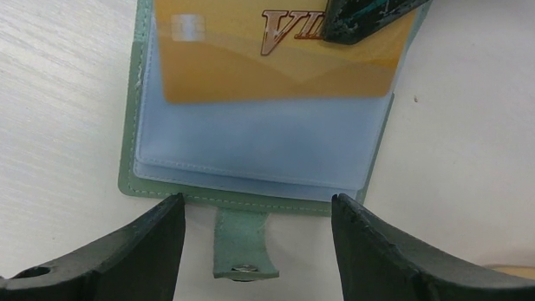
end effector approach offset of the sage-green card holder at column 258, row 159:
11mm
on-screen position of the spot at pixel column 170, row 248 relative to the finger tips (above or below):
below
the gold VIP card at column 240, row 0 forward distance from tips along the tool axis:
31mm
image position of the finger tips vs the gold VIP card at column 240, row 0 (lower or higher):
lower
